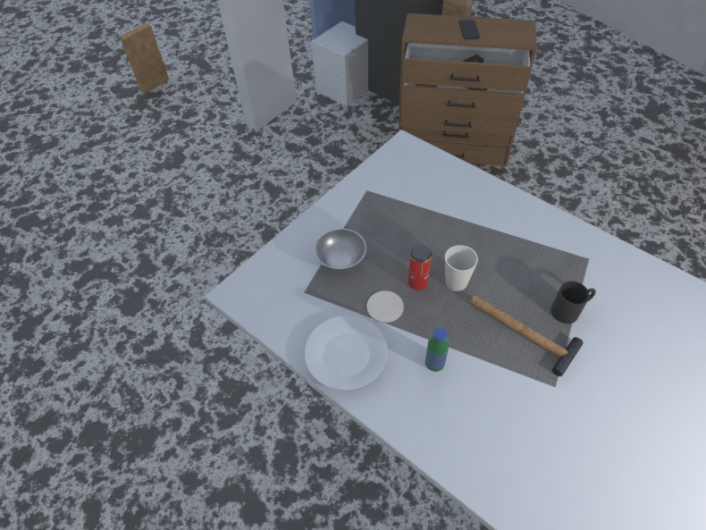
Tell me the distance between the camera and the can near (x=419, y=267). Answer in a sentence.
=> The distance between the lens and the can near (x=419, y=267) is 1.41 metres.
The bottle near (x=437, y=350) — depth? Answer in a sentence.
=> The camera is separated from the bottle near (x=437, y=350) by 1.27 metres.
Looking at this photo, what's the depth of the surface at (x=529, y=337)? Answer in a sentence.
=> As far as I can tell, the surface at (x=529, y=337) is 1.38 metres from the camera.
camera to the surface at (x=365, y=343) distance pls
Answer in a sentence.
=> As far as I can tell, the surface at (x=365, y=343) is 1.39 metres from the camera.
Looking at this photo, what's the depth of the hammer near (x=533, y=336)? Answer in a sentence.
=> In this image, the depth of the hammer near (x=533, y=336) is roughly 1.37 metres.
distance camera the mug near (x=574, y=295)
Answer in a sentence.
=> The mug near (x=574, y=295) is at a depth of 1.42 metres.
